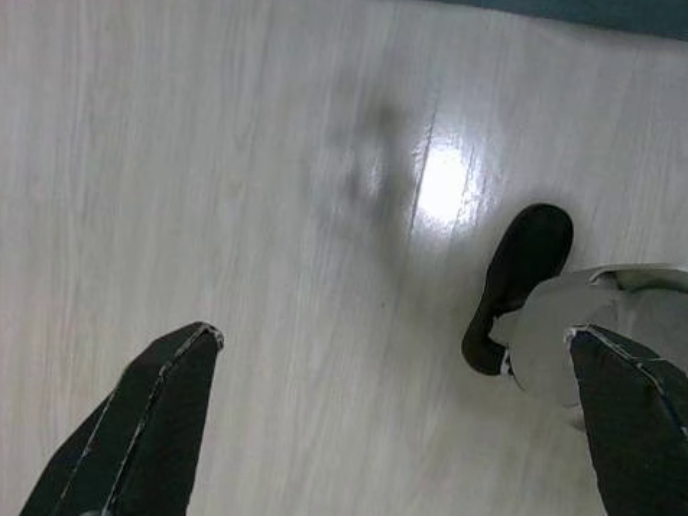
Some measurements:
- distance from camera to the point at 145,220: 26.9 in
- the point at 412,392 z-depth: 26.7 in
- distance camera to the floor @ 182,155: 26.1 in
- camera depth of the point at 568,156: 24.0 in
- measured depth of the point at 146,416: 3.0 in
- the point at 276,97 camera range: 25.1 in
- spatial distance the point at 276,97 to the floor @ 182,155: 4.9 in
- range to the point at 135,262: 27.3 in
